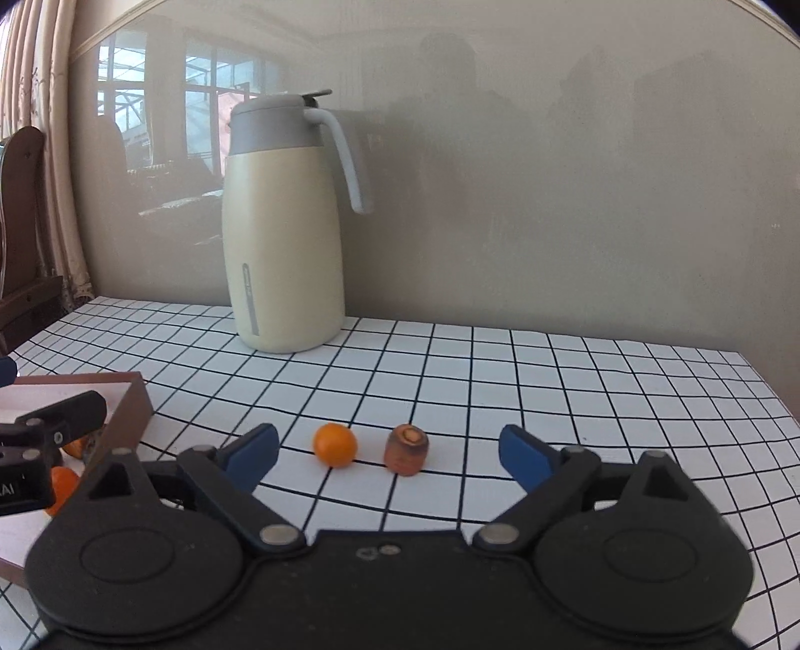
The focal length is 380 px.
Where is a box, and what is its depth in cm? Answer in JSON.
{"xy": [126, 396], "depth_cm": 25.0}
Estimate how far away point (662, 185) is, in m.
0.34
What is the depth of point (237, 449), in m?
0.10
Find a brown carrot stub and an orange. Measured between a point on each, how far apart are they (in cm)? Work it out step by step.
Brown carrot stub: at (406, 445), depth ~ 24.3 cm
Orange: at (334, 441), depth ~ 24.9 cm
Offset in the image plane ~ 4.9 cm
Depth offset = 24.9 - 24.3 = 0.6 cm
Total distance = sqrt(offset in the image plane**2 + depth offset**2) = sqrt(4.9**2 + 0.6**2) = 4.9 cm
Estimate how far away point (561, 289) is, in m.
0.43
